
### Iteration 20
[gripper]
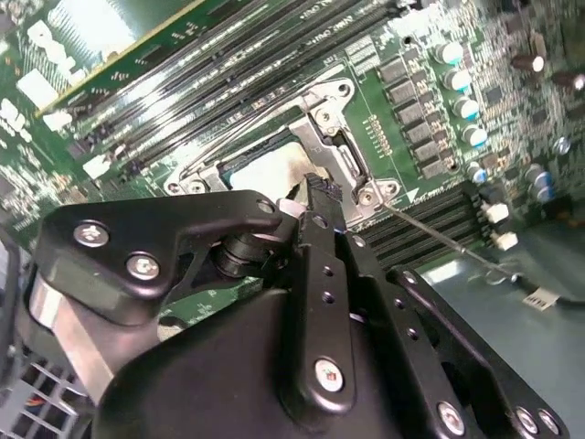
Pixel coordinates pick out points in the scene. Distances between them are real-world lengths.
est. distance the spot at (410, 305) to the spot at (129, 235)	72 millimeters
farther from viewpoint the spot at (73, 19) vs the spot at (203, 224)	the spot at (73, 19)
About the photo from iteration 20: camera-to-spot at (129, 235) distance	73 millimeters

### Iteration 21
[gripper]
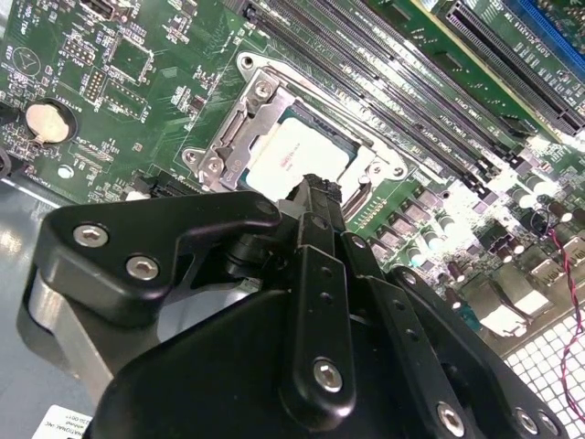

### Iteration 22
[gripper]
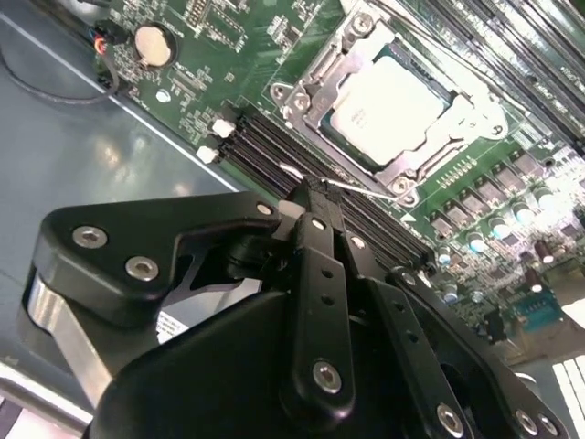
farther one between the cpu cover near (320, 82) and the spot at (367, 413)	the cpu cover near (320, 82)
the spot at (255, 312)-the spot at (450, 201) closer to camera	the spot at (255, 312)

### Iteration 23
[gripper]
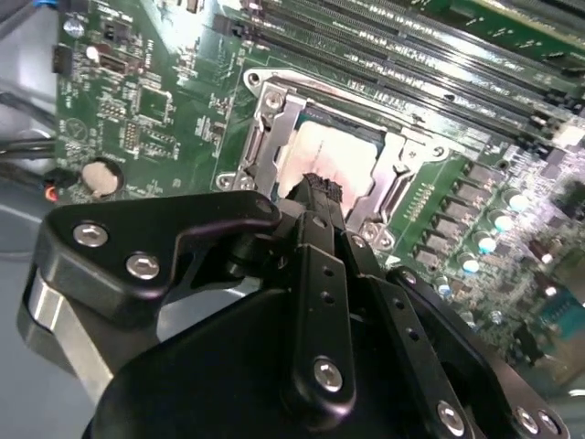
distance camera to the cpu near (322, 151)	173 millimeters

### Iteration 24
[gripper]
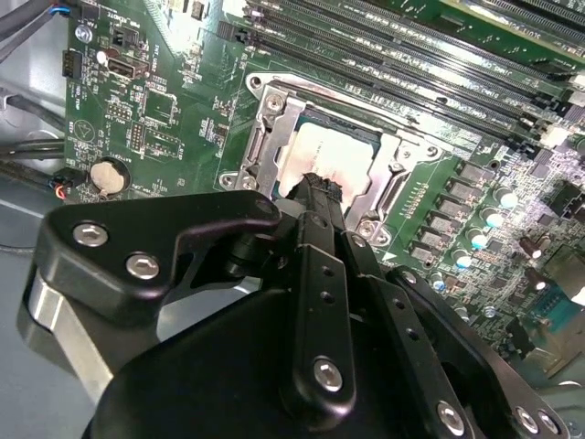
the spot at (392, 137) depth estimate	175 millimeters
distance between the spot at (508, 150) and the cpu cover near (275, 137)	115 millimeters
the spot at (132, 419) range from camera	50 millimeters
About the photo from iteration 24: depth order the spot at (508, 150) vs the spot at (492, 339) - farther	the spot at (492, 339)
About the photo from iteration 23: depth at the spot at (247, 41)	162 millimeters
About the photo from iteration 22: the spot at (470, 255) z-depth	218 millimeters
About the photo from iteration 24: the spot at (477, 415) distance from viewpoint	84 millimeters
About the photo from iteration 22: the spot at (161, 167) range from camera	208 millimeters
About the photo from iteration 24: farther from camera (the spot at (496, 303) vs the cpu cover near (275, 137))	the spot at (496, 303)
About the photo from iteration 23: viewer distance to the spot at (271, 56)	163 millimeters
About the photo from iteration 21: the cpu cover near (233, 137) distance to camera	178 millimeters
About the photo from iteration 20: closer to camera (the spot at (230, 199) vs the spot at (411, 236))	the spot at (230, 199)
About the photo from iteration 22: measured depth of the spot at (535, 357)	211 millimeters
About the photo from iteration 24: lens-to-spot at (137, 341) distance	67 millimeters
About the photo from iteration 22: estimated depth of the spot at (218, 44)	184 millimeters
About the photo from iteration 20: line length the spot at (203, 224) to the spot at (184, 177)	93 millimeters
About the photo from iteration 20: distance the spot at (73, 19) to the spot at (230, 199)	107 millimeters
